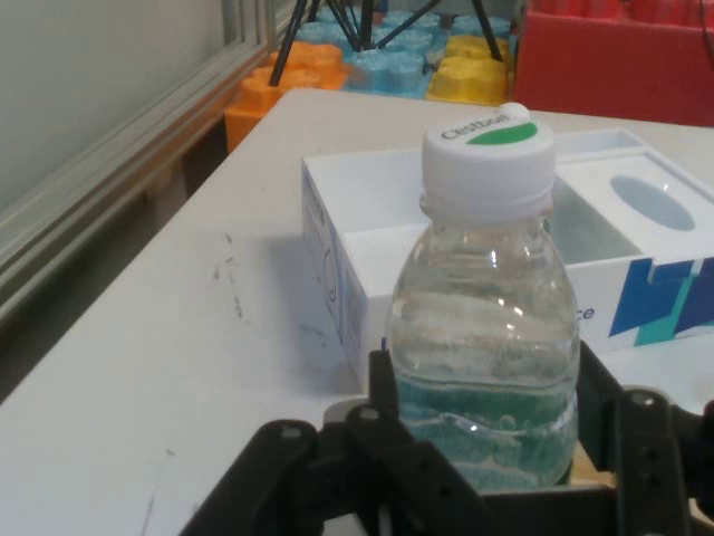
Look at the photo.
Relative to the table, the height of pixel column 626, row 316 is 0.029 metres.
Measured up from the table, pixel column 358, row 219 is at 0.015 metres.
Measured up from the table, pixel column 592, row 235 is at 0.054 metres.
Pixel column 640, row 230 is 0.073 metres above the table.
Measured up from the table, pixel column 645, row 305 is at 0.037 metres.
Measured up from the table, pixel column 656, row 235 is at 0.072 metres.
